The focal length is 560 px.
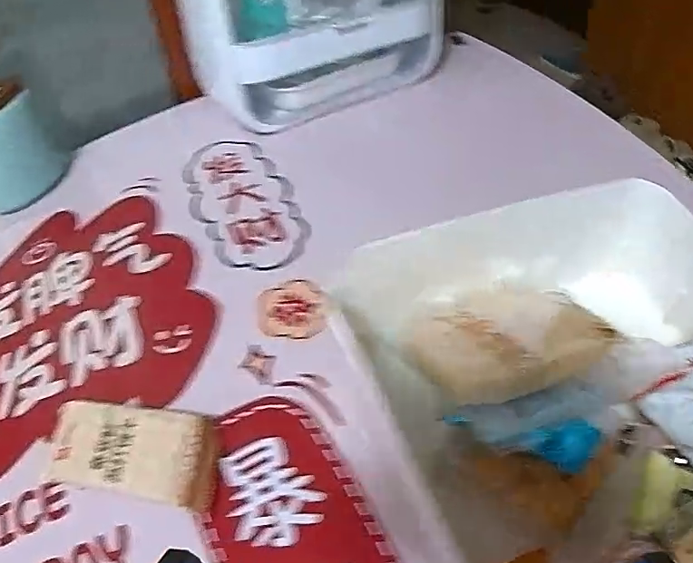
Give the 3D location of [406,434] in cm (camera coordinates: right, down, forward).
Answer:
(3.6, 9.1, 32.4)

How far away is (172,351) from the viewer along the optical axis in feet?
1.301

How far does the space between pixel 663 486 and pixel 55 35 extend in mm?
764

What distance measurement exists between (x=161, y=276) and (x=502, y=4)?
3.226 m

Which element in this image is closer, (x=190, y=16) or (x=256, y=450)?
(x=256, y=450)

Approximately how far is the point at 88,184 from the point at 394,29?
368 mm

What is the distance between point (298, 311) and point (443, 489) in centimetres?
17.3

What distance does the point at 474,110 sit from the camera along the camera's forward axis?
0.596m

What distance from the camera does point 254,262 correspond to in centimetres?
45.1

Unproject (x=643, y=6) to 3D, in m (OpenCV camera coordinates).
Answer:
(1.020, -1.081, 1.674)

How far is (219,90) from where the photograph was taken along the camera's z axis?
568 mm

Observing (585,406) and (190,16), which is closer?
(585,406)

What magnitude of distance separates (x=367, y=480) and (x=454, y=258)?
5.72 inches

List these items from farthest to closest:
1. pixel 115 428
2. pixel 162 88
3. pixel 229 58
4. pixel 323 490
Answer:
pixel 162 88, pixel 229 58, pixel 115 428, pixel 323 490

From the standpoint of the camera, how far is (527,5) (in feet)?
9.417

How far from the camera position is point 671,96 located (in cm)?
173.2

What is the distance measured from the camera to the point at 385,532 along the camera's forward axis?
288 mm

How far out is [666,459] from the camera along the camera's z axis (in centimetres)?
25.5

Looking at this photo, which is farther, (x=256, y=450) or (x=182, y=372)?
(x=182, y=372)

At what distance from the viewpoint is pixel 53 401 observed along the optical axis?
37.9 cm

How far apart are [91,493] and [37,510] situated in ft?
0.151

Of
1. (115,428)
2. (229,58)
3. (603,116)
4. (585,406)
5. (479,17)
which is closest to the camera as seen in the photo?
(585,406)

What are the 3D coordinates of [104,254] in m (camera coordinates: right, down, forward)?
(-0.224, -0.034, 0.488)
